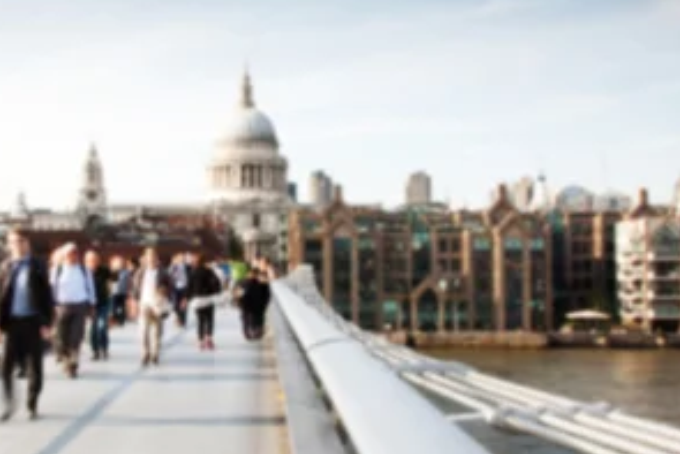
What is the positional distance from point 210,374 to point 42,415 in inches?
124

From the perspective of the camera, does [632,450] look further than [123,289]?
No

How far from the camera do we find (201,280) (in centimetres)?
1570

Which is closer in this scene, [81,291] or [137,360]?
[81,291]

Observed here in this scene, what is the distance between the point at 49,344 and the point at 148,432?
7.18 meters

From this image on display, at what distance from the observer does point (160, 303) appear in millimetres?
11892

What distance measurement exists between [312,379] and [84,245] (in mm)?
64750

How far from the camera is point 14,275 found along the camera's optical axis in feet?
25.9

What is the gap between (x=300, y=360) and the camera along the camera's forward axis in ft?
25.9

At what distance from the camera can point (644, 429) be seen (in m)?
3.77

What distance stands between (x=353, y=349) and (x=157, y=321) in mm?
7527

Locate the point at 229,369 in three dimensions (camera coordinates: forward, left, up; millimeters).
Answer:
(11219, 1083, -1400)

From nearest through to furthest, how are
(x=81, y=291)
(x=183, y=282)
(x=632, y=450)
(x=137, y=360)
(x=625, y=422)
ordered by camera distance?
(x=632, y=450), (x=625, y=422), (x=81, y=291), (x=137, y=360), (x=183, y=282)

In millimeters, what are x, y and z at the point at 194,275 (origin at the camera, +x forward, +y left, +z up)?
(17631, 2236, -746)

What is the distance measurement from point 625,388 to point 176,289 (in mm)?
45732

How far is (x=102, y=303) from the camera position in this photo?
1255 centimetres

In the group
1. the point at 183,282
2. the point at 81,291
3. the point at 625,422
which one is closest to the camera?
the point at 625,422

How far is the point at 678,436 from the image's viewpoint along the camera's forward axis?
3.45 m

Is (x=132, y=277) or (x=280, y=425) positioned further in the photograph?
(x=132, y=277)

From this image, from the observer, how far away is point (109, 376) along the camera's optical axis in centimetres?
1048

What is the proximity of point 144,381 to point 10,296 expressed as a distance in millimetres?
2403

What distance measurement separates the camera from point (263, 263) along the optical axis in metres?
18.3

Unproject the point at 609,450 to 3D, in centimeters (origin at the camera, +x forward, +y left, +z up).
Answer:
(362, -82, -68)
